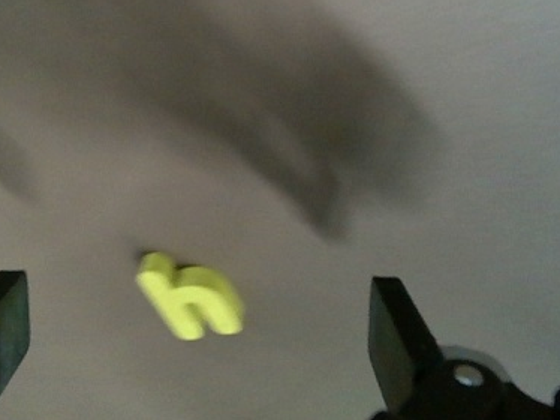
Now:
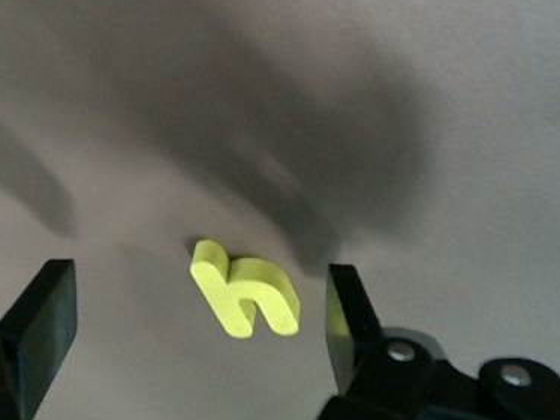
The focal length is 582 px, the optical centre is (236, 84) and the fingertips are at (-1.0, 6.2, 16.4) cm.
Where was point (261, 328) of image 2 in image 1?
[214, 330]
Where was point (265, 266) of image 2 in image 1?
[207, 272]
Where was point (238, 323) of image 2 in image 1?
[189, 324]
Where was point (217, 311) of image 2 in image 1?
[165, 316]
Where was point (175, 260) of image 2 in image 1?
[129, 267]
